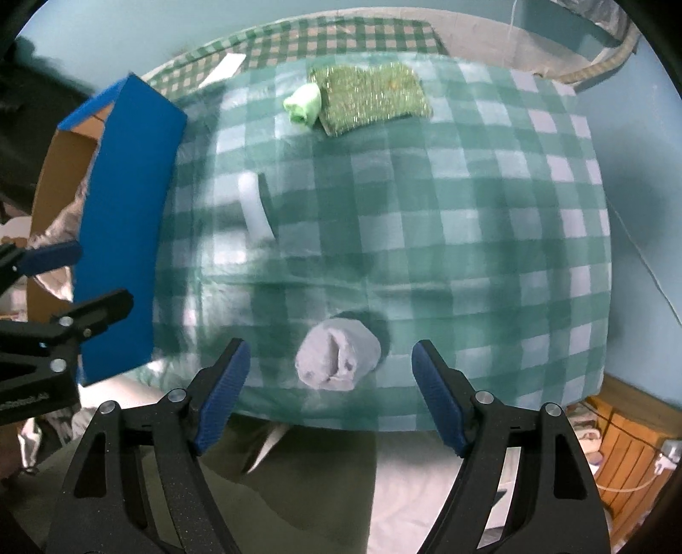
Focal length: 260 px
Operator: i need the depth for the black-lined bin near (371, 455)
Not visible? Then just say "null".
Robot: null
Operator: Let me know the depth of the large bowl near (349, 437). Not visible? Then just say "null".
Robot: null
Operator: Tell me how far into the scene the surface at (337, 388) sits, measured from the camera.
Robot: Looks like 17.7 cm.
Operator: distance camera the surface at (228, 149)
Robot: Approximately 23.9 cm.
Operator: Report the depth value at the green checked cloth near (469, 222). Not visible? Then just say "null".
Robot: That's 20.0 cm.
